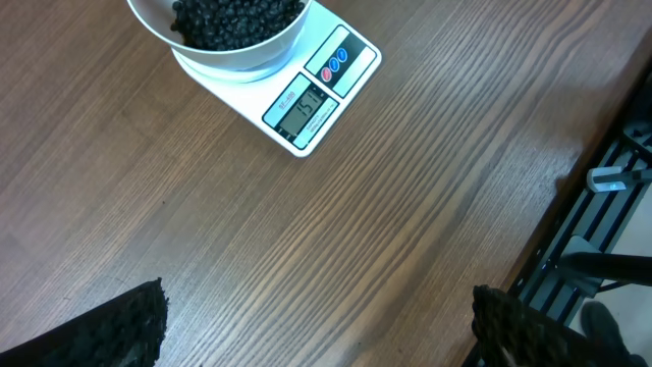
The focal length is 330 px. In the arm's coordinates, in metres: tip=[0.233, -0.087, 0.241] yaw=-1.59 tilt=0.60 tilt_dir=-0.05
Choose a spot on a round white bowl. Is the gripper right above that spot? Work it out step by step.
Round white bowl: pixel (229, 59)
Going straight down, the gripper lands at: (319, 252)
Offset right in the image ≈ -0.078 m
Offset up in the image ≈ 0.163 m
Image right, in the arm's axes = (cos(yaw), sin(yaw)) = (cos(-1.59), sin(-1.59)) = (-0.019, -1.000)
Image up, in the arm's axes = (-sin(yaw), cos(yaw)) = (1.000, -0.019)
Move = offset right × image right + offset up × image up = -0.078 × (-0.019, -1.000) + 0.163 × (1.000, -0.019) = (0.164, 0.075) m
Target = tip + move = (0.233, -0.087) + (0.164, 0.075) = (0.397, -0.012) m
Distance to move = √(0.164² + 0.075²) = 0.180 m
Lined up (within 0.02 m)? 0.180 ≥ 0.02, so no
